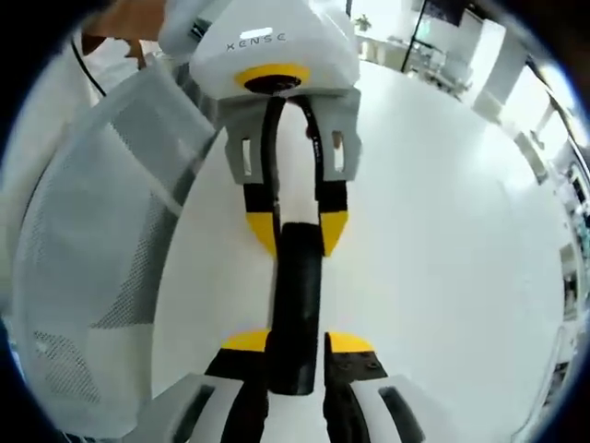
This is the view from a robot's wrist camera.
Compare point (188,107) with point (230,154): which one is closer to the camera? point (230,154)
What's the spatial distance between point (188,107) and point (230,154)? 6.8 inches
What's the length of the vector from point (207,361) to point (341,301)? 5.3 inches
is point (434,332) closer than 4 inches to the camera no
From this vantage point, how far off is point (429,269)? 6.9 inches
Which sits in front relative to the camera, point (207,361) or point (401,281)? point (207,361)
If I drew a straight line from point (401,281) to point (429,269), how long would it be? 1.6 inches
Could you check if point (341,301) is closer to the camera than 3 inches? no
